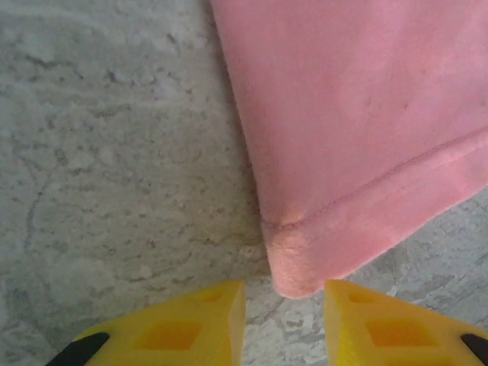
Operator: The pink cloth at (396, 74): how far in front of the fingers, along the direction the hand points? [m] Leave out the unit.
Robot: 0.031
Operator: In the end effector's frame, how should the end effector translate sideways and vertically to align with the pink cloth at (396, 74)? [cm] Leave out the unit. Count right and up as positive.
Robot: [+3.1, +5.2]
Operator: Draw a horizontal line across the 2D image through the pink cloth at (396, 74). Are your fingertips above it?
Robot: no
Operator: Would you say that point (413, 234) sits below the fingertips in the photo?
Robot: no
